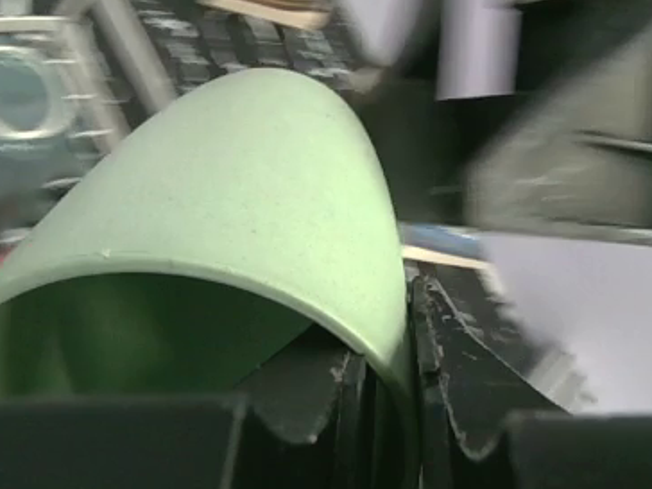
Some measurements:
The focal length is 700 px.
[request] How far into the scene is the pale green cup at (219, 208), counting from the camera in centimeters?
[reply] 10.3
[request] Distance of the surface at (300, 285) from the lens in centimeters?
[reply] 9.5
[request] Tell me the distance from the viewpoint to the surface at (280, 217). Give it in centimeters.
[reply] 10.4
